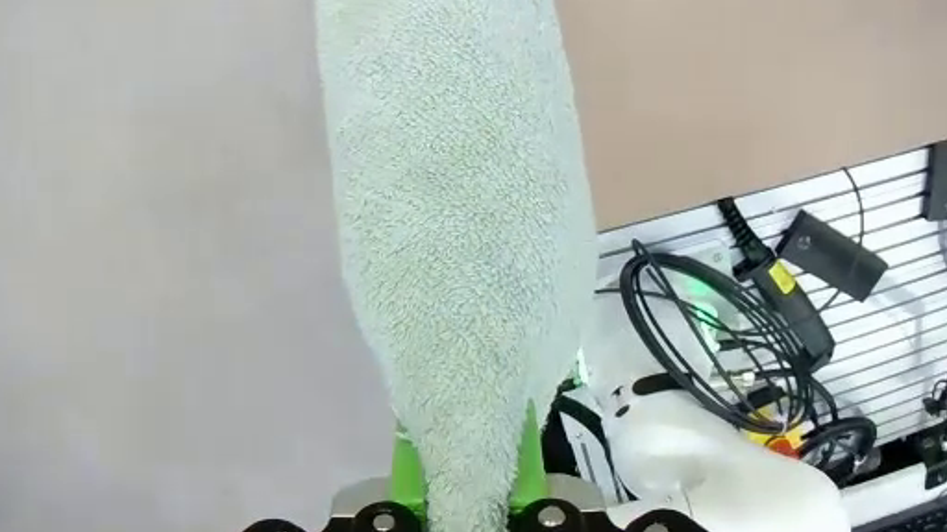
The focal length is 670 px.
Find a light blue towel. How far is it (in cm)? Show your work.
Location: (448, 100)
Edges: (343, 258), (592, 219)
Size in the image = √((592 - 343)² + (258 - 219)²) = 252 px
True size ≈ 6.4 cm
Depth = focal length · true size / size in the image = 670 · 6.4 / 252 = 17.0 cm
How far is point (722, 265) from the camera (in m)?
0.716
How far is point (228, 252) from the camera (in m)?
1.628
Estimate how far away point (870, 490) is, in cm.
76.5
